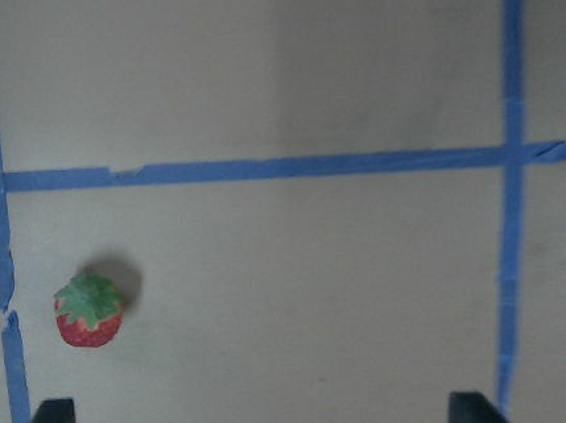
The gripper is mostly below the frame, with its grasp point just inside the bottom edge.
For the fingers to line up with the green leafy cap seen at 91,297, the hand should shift 6.6 cm left.
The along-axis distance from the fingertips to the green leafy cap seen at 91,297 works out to 11.0 cm.
